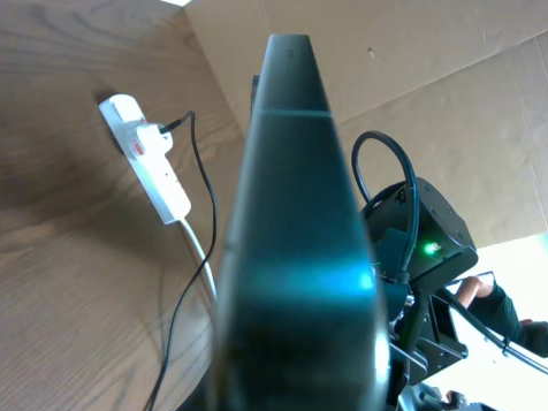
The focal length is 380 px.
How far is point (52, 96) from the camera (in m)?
0.471
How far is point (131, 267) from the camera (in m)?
0.498
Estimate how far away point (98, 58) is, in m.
0.570
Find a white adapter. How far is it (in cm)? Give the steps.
Position in the image: (145, 144)
Opposite edges: (118, 94), (187, 213)
Apparent span = sqrt((187 - 118)**2 + (213 - 94)**2) = 138 px
True span ~ 20.3 cm
Distance from the camera = focal length * true span / apparent span = 380 * 20.3 / 138 = 55.9 cm
